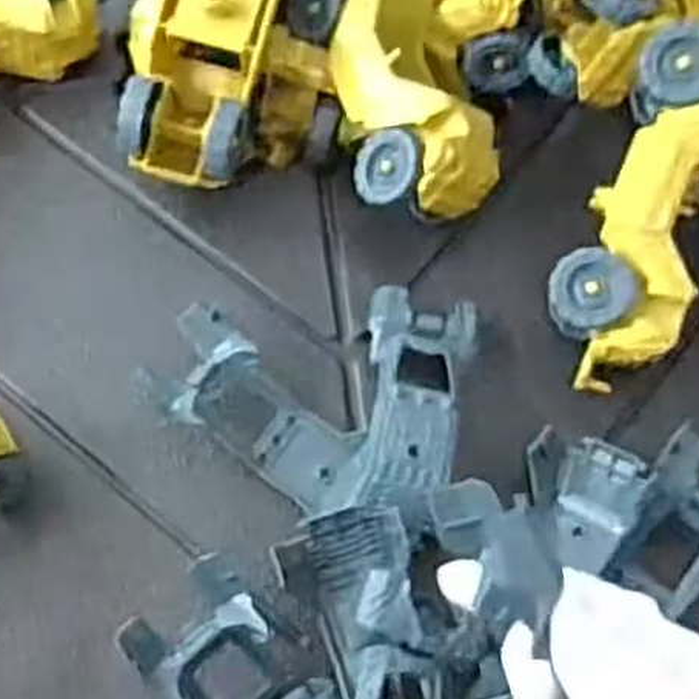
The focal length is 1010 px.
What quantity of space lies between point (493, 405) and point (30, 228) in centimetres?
26.5

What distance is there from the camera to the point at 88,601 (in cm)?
46.9

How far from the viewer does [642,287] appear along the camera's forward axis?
499 mm

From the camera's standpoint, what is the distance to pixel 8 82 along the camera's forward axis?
585 mm

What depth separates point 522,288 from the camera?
1.804ft

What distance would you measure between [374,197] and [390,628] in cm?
22.1

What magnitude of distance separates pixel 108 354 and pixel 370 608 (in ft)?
0.662

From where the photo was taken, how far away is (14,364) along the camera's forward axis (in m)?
0.509

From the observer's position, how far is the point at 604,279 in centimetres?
50.3

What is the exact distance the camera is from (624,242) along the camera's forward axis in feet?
1.658

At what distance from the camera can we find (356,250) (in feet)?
1.849

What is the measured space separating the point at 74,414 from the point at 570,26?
1.113ft

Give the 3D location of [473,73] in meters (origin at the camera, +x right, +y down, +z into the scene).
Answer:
(0.068, -0.155, 0.597)

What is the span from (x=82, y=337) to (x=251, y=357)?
9.7 cm

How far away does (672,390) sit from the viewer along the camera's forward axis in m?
0.565

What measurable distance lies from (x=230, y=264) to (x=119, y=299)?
2.48 inches

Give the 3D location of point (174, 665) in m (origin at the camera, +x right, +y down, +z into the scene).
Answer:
(-0.074, 0.134, 0.417)

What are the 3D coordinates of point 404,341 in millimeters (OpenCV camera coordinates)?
(26, -4, 519)
